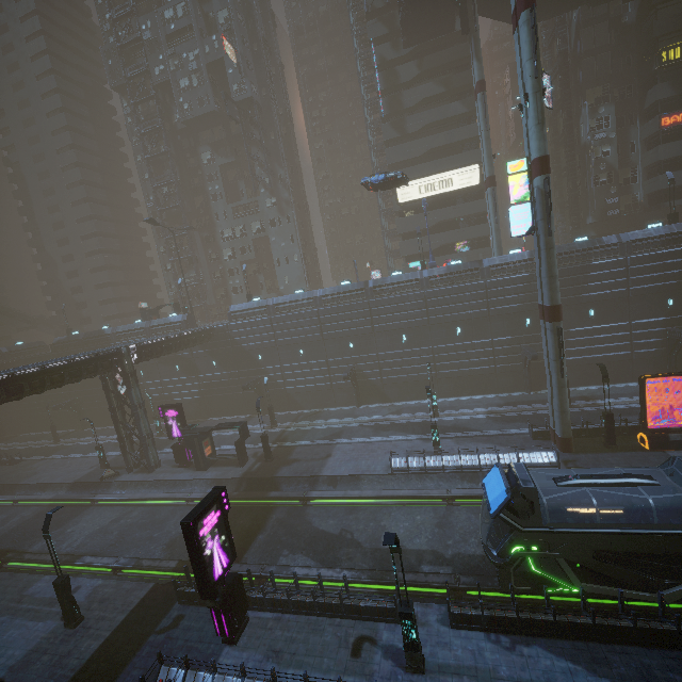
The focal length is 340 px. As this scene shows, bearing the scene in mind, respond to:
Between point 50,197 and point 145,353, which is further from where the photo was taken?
point 50,197

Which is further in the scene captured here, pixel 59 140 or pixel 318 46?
pixel 318 46

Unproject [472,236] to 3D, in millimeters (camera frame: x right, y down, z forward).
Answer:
(17066, -13611, 44219)

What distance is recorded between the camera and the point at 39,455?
42.6 m

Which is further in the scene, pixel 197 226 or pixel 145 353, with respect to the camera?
pixel 197 226

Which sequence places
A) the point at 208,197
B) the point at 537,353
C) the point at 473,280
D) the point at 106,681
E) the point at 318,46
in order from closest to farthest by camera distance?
the point at 106,681 → the point at 537,353 → the point at 473,280 → the point at 208,197 → the point at 318,46

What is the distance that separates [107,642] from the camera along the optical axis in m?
15.2

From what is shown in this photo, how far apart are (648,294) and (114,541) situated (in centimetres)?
4844

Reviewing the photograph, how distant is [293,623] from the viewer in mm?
14516

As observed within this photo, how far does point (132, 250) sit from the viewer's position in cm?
7000

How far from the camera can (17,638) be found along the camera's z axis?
16.2 metres

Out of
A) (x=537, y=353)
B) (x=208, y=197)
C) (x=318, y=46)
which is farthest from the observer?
(x=318, y=46)

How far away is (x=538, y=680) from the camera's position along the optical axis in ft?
36.4

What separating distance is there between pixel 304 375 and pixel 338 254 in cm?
4284

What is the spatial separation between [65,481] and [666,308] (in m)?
59.2

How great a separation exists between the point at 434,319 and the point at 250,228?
1338 inches

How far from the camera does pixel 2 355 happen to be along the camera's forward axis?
50000 mm

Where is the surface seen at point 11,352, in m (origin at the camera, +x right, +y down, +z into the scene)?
(-49.51, 1.68, 51.19)

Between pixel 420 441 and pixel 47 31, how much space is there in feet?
288

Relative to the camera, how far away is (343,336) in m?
38.8

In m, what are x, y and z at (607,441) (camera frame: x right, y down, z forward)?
(17.81, 6.72, 22.75)

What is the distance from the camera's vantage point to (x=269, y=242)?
58594mm

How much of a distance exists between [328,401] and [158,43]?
56952 millimetres
